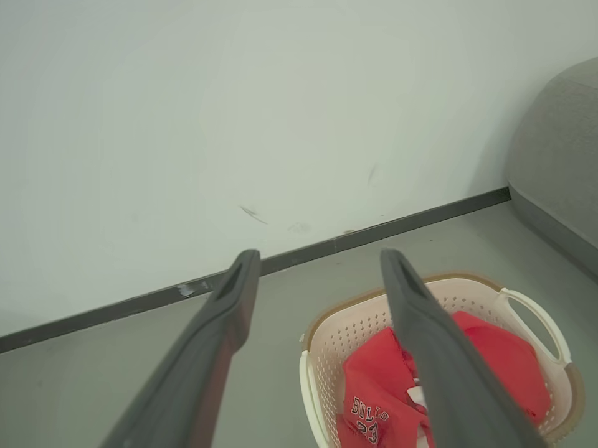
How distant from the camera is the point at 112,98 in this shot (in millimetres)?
442

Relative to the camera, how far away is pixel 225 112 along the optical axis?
0.481 meters

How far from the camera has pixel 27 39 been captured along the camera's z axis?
1.244 feet

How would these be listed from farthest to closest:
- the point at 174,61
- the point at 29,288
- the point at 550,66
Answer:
the point at 29,288, the point at 550,66, the point at 174,61

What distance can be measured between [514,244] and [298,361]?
50.9 cm

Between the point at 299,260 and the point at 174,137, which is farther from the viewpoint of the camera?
the point at 299,260

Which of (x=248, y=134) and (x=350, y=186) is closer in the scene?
(x=248, y=134)

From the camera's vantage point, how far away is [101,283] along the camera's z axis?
0.653 meters

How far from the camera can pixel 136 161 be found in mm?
507

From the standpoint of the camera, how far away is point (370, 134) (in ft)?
1.799

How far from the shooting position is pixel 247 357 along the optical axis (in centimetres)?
54.9

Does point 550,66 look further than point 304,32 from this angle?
Yes

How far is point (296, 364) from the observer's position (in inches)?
20.54

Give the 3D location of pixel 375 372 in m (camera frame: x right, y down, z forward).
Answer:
(0.102, 0.198, 0.401)

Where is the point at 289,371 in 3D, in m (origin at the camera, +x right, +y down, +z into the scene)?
(-0.014, 0.246, 0.515)

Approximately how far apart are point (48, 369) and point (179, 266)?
30.4 centimetres

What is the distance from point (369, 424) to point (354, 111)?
0.463 meters

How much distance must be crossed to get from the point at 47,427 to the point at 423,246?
767 mm

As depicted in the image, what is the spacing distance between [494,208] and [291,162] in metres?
0.519

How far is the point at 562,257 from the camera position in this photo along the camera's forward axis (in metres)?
0.563

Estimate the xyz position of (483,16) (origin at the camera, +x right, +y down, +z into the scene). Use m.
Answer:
(0.295, -0.334, 0.442)

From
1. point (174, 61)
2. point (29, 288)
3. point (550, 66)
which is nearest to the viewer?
point (174, 61)

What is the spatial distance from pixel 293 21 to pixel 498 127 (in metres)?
0.461
